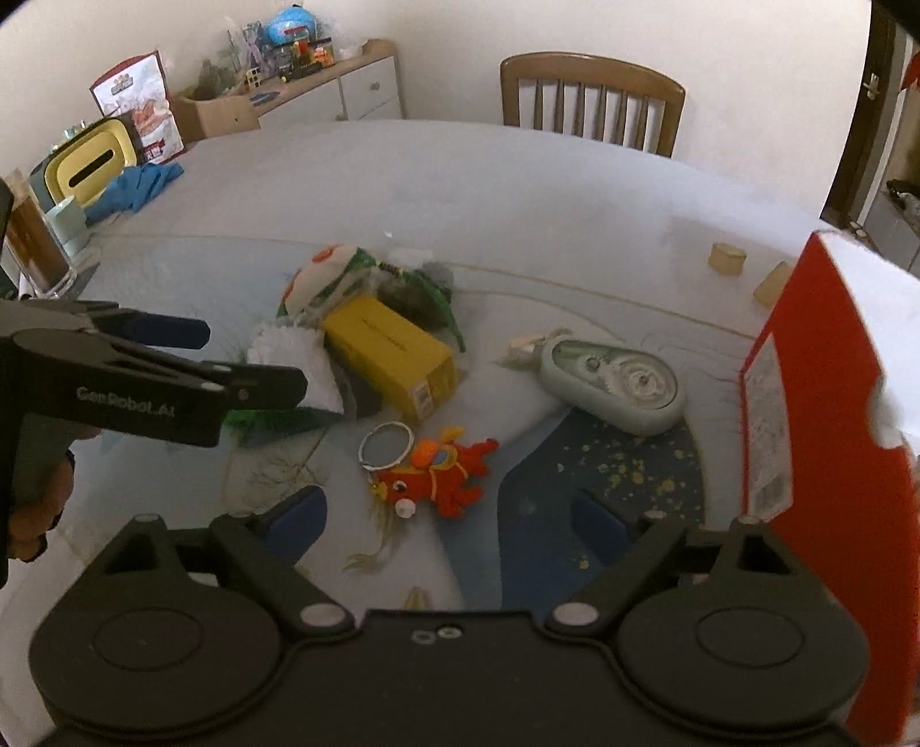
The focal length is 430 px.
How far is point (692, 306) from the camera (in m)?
0.257
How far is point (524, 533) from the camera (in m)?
0.179
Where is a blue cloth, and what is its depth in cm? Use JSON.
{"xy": [135, 187], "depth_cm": 44.7}
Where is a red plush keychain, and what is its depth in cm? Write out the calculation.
Location: (443, 477)
Edges: (393, 507), (496, 441)
Span in the image = √((496 - 393)² + (507 - 441)²) = 122 px
Physical span ≈ 5.6 cm
Distance = focal length × physical span / span in the image = 430 × 5.6 / 122 = 19.7 cm
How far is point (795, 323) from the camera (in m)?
0.152
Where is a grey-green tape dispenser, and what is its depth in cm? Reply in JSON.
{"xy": [616, 385], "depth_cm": 20.5}
